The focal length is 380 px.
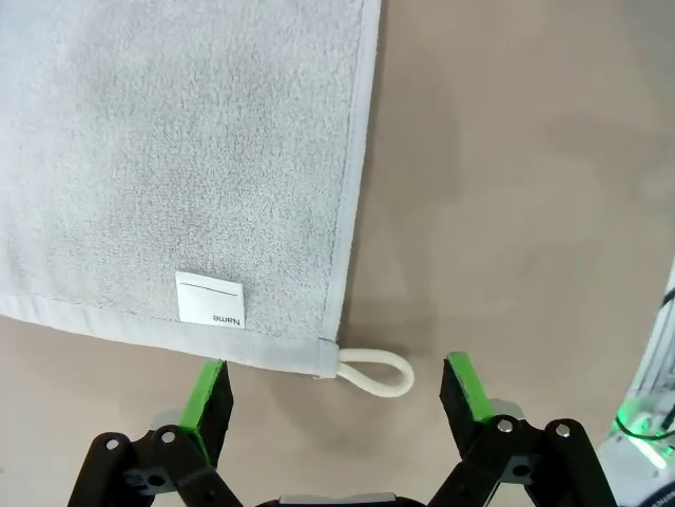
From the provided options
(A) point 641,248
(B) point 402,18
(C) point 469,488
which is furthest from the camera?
(A) point 641,248

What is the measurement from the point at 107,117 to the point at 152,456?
140mm

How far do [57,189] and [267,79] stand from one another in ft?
0.38

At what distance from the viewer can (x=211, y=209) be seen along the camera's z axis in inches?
6.06

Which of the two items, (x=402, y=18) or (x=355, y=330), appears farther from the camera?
(x=355, y=330)

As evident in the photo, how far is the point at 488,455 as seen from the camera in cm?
8.5

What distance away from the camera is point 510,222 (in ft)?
0.51

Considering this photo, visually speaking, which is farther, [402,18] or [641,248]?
[641,248]

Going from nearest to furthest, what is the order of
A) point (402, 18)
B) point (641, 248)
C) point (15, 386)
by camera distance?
point (402, 18)
point (641, 248)
point (15, 386)

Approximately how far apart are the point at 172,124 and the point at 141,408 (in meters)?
0.15

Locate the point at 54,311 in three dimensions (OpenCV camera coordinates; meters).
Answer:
(-0.153, 0.027, 0.169)

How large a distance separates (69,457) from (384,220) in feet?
0.89

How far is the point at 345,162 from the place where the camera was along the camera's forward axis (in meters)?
0.15

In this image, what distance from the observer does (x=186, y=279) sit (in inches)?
6.40

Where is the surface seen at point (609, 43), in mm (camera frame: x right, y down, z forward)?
(132, -105, 129)

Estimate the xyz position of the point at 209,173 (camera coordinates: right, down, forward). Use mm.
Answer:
(-52, -36, 150)

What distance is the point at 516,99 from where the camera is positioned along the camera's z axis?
14.0 centimetres

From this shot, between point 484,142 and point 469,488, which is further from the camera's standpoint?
point 484,142

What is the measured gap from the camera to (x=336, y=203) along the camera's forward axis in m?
0.15

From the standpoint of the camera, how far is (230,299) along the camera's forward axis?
0.542 feet

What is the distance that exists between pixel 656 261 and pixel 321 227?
184 mm

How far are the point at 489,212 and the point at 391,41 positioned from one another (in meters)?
0.08

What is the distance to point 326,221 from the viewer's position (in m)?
0.15
